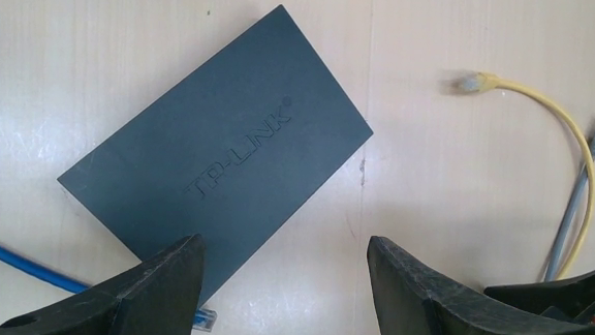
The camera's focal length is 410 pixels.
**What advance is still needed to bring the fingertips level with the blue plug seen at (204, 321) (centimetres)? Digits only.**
1.5

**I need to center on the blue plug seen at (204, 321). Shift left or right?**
left

